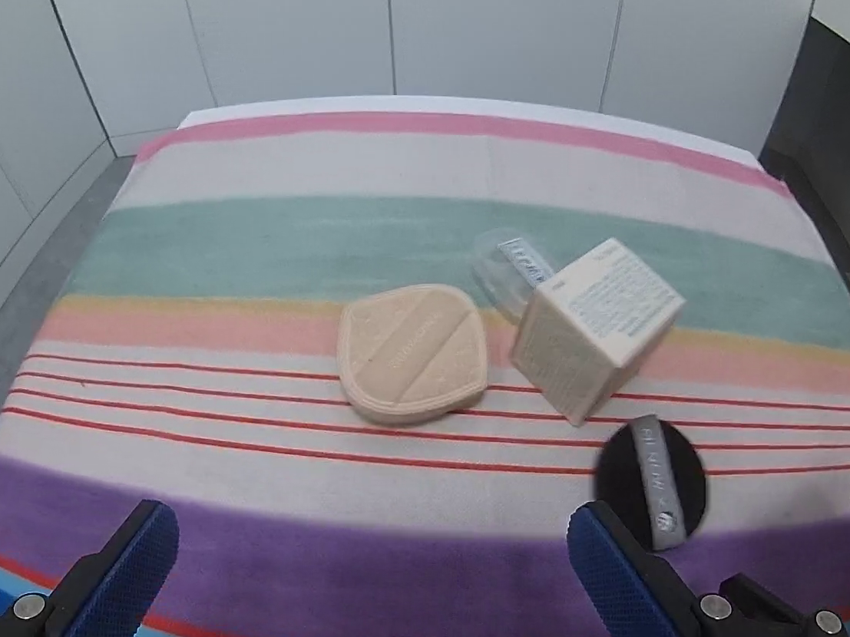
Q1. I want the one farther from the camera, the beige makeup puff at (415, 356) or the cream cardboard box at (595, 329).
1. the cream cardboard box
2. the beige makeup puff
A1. 2.

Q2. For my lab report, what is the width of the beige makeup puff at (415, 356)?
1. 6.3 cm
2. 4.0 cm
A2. 1.

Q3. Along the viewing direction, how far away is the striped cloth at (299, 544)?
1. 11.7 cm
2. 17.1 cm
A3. 2.

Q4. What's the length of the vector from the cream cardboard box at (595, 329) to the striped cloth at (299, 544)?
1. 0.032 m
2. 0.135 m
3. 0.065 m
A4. 2.

